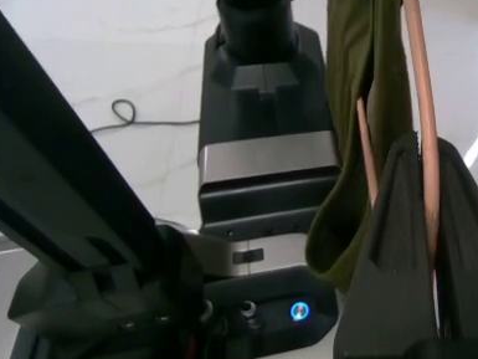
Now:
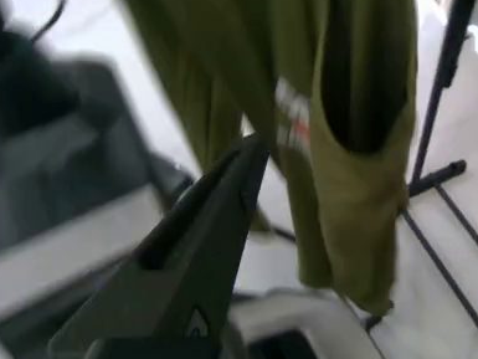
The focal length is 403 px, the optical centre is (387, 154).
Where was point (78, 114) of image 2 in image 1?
[289, 65]
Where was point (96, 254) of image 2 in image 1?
[286, 163]
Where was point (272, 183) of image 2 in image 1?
hidden
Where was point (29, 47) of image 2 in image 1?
[287, 3]
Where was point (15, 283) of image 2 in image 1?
[229, 163]
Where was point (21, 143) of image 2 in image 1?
[250, 70]
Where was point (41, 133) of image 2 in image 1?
[264, 68]
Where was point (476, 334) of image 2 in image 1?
out of view
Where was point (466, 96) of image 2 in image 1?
out of view
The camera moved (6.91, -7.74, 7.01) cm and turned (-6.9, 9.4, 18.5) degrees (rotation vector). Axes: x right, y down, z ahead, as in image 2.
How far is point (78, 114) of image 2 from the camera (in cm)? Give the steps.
Match in image 1: (289, 65)
Lens distortion: too large to triangulate
Depth ≈ 39.8 cm
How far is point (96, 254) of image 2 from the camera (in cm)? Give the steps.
Match in image 1: (286, 163)
Lens distortion: too large to triangulate
Depth ≈ 32.6 cm
